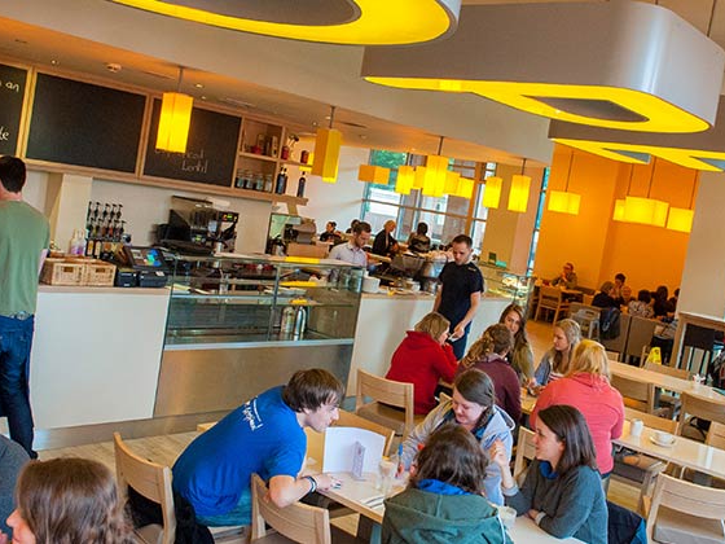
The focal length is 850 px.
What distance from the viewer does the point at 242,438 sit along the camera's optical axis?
3.23 metres

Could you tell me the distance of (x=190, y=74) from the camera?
6579 millimetres

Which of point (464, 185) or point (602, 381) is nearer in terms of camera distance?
point (602, 381)

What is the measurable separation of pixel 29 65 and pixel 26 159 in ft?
2.73

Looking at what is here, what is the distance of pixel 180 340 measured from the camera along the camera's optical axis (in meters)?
5.85

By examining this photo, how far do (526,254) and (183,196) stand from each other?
939 cm

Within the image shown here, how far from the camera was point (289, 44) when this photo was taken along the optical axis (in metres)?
6.45

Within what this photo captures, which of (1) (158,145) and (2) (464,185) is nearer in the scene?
(1) (158,145)

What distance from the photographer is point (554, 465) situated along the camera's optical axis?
354 centimetres

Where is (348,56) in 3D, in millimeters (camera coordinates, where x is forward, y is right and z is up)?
(6948, -111, 1757)

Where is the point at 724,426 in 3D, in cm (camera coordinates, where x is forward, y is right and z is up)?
(548, 234, -100)

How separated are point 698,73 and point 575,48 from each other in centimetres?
67

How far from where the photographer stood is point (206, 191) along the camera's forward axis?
9.29m

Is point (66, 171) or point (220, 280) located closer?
point (220, 280)

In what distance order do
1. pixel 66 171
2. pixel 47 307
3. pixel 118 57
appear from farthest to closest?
pixel 66 171 > pixel 118 57 > pixel 47 307

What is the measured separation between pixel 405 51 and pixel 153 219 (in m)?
5.33

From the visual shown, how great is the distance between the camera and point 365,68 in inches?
193

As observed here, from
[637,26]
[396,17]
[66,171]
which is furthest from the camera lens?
[66,171]

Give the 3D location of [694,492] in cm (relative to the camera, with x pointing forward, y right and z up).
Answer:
(398, 156, -104)

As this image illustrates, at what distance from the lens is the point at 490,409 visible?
3.90m

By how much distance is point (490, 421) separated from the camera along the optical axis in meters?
3.90

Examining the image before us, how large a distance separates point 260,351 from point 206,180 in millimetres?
3411

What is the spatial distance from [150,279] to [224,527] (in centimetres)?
243
